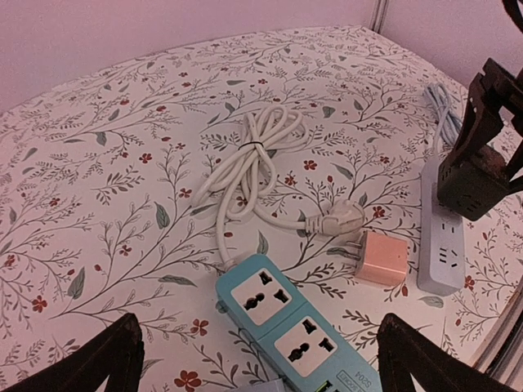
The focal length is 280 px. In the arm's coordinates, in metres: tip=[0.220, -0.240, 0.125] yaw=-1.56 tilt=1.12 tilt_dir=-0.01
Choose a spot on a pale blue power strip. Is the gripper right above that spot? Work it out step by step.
Pale blue power strip: at (315, 361)
Spot straight below the gripper: (249, 360)
Gap right in the picture ≈ 0.044 m
Gap up in the picture ≈ -0.004 m
Picture right, in the arm's axes = (cos(yaw), sin(yaw)) = (cos(-1.56), sin(-1.56)) = (0.011, -1.000)
Picture up, in the arm's axes = (-sin(yaw), cos(yaw)) = (1.000, 0.011)
Move = gap right * picture right + gap up * picture up = 0.044 * (0.011, -1.000) + (-0.004) * (1.000, 0.011) = (-0.004, -0.044) m
Target = tip + move = (0.220, -0.240) + (-0.004, -0.044) = (0.216, -0.284) m
Distance to move = sqrt((-0.004)^2 + (-0.044)^2) = 0.044 m
Lined up (within 0.02 m)? 0.044 >= 0.02, so no
